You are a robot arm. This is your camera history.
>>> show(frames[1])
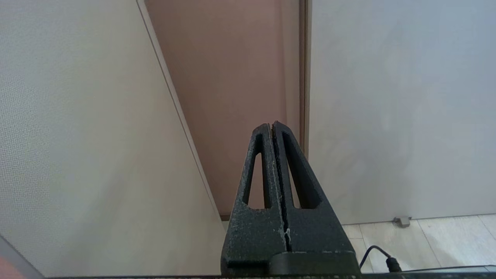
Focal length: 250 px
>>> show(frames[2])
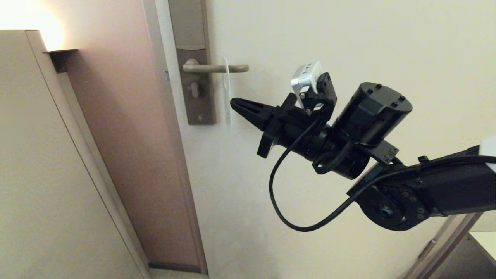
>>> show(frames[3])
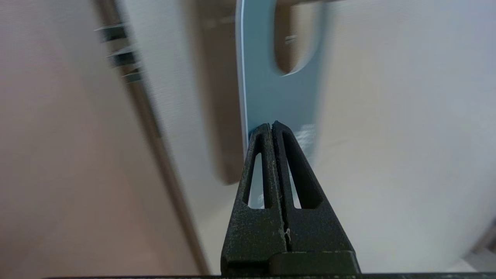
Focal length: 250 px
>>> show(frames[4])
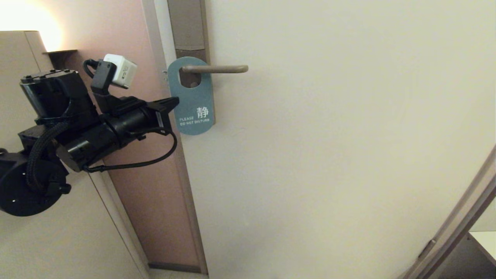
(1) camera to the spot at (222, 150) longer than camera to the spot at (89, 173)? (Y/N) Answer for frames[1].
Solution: Y
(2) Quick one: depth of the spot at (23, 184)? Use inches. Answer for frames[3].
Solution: 9 inches
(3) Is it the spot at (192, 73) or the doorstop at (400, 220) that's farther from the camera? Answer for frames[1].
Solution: the doorstop at (400, 220)
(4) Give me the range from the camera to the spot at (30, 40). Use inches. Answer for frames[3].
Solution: 7 inches
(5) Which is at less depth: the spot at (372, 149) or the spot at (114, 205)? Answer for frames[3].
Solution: the spot at (114, 205)
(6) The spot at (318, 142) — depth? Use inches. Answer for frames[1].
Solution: 27 inches
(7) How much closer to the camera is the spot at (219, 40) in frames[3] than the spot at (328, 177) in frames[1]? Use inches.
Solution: 24 inches
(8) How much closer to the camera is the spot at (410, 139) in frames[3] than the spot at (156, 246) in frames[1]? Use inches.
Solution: 3 inches
